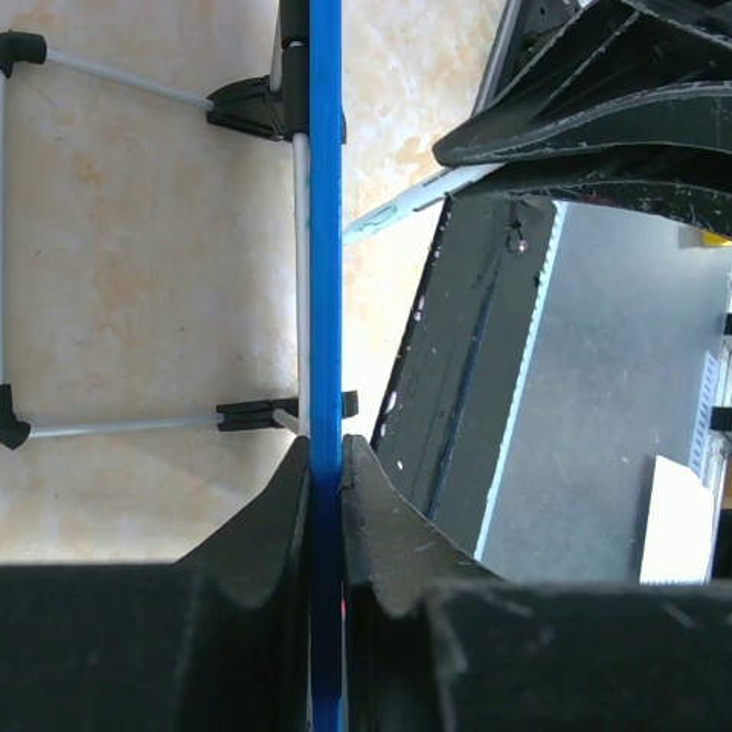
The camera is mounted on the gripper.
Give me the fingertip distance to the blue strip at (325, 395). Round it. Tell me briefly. The gap between the jaw tips and the blue strip at (325, 395) is about 3 centimetres.
